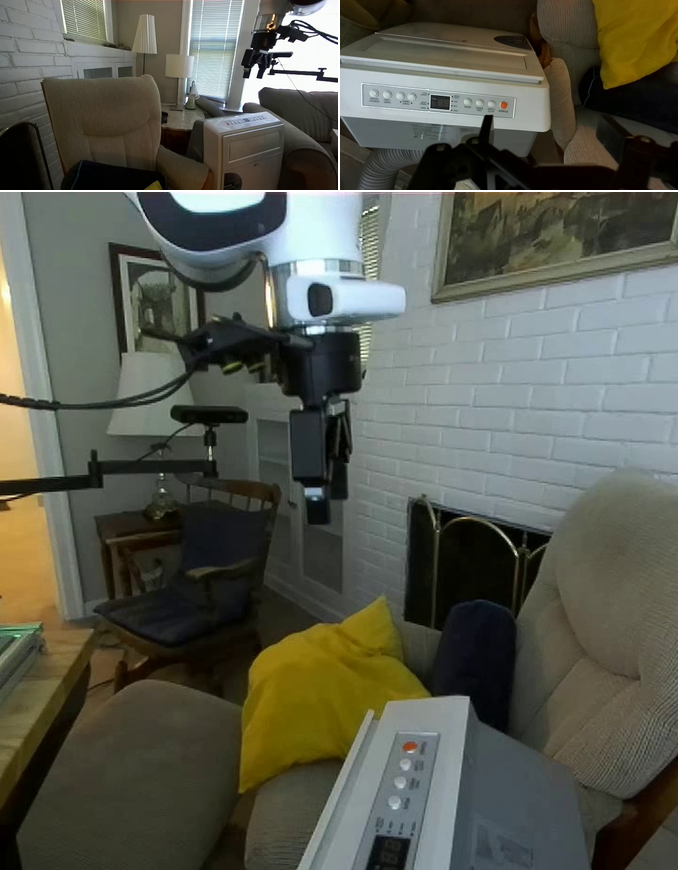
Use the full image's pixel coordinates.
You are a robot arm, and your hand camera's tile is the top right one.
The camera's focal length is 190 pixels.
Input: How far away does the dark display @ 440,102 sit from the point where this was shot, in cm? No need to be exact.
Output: Around 41 cm
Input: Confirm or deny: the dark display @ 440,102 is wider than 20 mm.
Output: Yes
